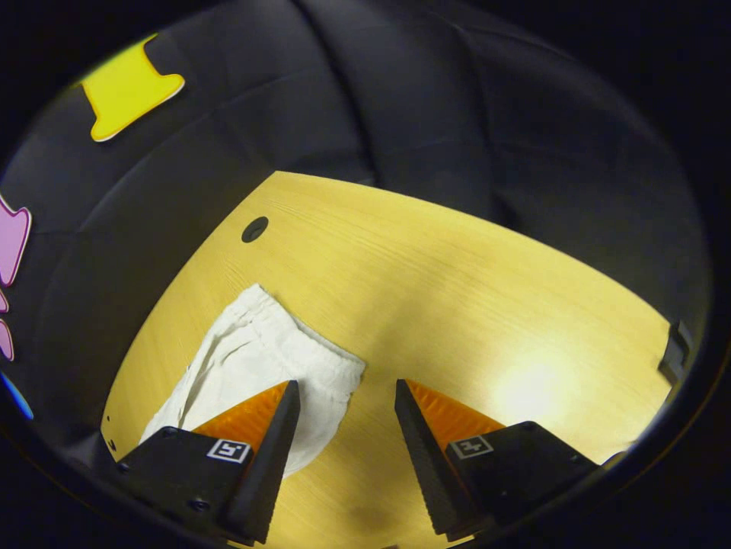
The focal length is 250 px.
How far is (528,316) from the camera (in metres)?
0.154

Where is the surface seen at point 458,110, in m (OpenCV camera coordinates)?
(0.197, -0.363, 0.352)

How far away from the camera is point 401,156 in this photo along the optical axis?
1.520ft

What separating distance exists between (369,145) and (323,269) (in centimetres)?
37.5

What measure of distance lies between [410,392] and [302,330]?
123 mm

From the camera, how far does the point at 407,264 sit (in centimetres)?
21.8

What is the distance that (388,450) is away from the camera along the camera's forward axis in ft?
0.423

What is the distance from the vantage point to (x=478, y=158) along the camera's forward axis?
43.0 centimetres

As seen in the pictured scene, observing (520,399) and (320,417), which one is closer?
(520,399)

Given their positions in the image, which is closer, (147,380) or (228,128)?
(147,380)

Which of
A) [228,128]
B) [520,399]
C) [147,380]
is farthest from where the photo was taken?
[228,128]

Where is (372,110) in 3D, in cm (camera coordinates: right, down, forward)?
(2.6, -36.7, 38.2)

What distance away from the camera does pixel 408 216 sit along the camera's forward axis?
0.253m

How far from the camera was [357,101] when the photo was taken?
1.205 feet

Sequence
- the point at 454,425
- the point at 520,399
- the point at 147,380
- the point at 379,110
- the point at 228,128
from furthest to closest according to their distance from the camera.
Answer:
the point at 379,110
the point at 228,128
the point at 147,380
the point at 520,399
the point at 454,425

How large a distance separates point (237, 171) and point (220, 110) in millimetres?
148

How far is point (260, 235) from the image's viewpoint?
32.7 cm

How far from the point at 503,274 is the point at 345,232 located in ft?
0.568

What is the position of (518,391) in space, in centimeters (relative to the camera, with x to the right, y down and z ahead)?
(11.0, 8.9, 12.6)

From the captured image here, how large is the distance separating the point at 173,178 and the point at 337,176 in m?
0.341

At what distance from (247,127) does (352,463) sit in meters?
0.553

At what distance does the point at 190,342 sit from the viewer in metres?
0.250

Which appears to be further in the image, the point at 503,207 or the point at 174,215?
the point at 503,207
